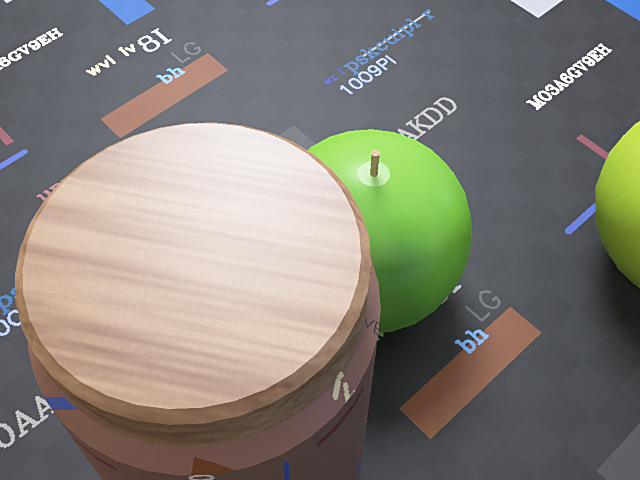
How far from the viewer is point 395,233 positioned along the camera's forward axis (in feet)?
0.834

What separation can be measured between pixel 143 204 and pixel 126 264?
14mm

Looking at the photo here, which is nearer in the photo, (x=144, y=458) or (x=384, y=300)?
(x=144, y=458)

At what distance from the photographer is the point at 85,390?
14.1cm

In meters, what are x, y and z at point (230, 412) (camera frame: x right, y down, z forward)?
(-0.015, 0.029, 0.139)

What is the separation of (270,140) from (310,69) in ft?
0.699

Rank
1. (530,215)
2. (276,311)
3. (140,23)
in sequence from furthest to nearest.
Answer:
1. (140,23)
2. (530,215)
3. (276,311)

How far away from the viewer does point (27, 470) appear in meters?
0.274

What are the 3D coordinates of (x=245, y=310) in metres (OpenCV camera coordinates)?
(-0.013, 0.013, 0.149)

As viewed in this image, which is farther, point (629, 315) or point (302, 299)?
point (629, 315)

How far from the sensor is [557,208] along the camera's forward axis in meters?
0.333

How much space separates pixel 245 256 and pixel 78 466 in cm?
15.5

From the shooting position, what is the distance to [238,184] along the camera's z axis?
16.4 centimetres

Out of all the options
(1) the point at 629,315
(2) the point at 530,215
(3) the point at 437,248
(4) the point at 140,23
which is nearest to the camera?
(3) the point at 437,248

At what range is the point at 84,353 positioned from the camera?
14.4 centimetres

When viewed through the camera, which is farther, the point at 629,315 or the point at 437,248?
the point at 629,315

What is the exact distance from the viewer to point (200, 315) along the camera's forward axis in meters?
0.148

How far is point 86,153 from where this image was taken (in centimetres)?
34.9

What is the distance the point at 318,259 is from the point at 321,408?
2.8 cm

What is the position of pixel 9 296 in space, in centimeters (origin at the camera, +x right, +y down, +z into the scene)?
(-11.6, 2.1, 31.1)

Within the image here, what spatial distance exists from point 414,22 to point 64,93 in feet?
0.539

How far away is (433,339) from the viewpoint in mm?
301

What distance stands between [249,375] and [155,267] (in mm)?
28
